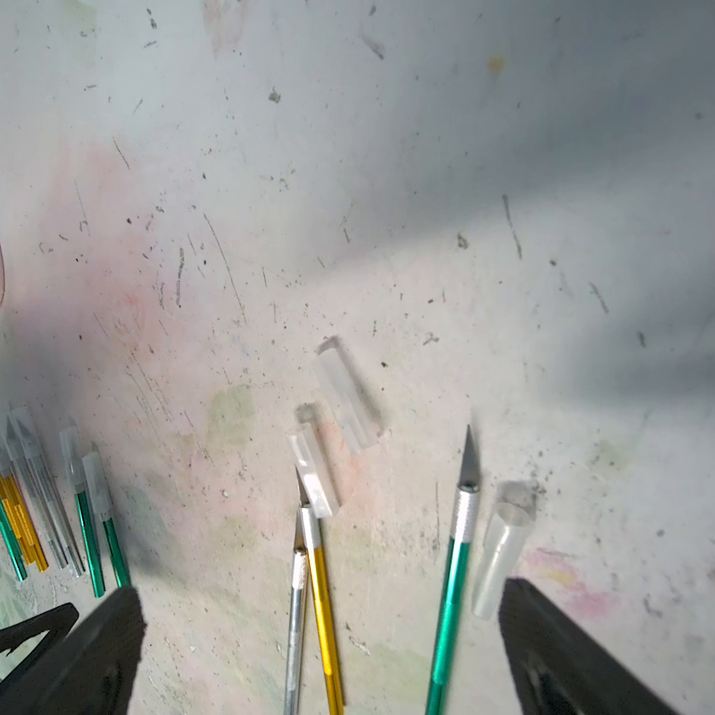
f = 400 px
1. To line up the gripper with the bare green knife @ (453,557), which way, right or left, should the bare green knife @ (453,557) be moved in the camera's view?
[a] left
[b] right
a
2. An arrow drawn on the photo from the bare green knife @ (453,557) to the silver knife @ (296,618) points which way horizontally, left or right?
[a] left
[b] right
a
